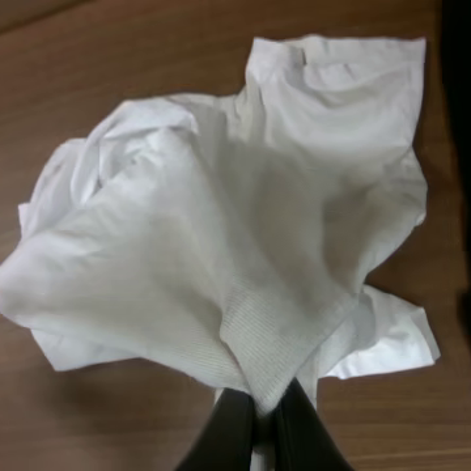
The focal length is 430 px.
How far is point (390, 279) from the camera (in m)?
0.377
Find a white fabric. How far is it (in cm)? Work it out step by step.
Position in the image: (141, 280)
Edge pixels: (23, 235), (421, 218)
Span in pixels = √((421 − 23)² + (235 − 218)²) = 398 px
Physical span ≈ 40.3 cm
Distance from the camera = focal length × physical span ÷ span in pixels = 430 × 40.3 ÷ 398 = 43.5 cm
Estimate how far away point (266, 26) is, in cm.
41.8
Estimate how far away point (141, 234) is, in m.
0.424
